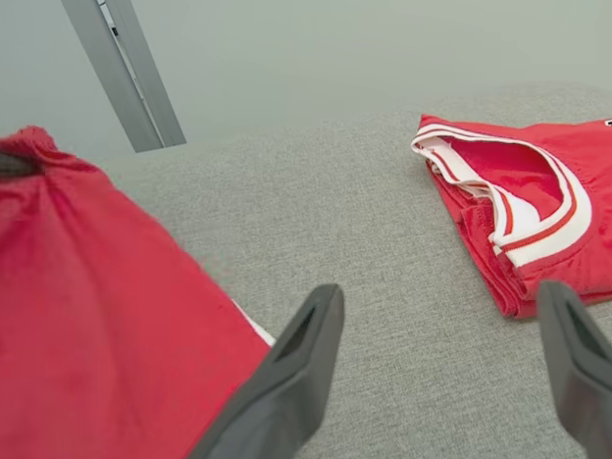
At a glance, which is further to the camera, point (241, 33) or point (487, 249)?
point (241, 33)

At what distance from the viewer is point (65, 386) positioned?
245mm

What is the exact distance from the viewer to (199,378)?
234 mm

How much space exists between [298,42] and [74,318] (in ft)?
1.81

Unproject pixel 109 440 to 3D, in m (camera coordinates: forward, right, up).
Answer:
(0.219, -0.081, -0.089)

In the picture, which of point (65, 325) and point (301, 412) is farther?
point (65, 325)

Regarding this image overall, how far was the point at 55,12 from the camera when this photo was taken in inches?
27.27

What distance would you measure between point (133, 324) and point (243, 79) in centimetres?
54.7

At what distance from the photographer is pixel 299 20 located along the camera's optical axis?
70.1cm

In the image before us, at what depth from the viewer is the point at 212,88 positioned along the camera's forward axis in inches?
29.55

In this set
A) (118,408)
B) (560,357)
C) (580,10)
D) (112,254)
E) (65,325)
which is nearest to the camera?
(560,357)

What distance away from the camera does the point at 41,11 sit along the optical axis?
2.272 ft

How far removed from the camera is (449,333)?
0.733ft

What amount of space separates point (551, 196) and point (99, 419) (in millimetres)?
245

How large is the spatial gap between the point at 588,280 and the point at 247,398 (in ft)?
0.63

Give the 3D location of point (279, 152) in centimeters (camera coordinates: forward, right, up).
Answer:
(42.1, -2.1, 6.3)

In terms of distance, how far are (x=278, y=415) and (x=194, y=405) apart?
0.16m

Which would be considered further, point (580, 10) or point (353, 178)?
point (580, 10)

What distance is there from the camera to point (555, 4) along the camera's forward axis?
69.0 centimetres

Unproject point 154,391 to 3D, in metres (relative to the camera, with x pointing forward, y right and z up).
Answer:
(0.233, -0.067, -0.074)

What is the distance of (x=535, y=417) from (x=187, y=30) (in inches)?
26.50

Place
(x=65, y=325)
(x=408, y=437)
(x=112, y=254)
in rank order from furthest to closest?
(x=112, y=254), (x=65, y=325), (x=408, y=437)

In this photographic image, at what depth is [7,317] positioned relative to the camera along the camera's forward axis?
280 millimetres
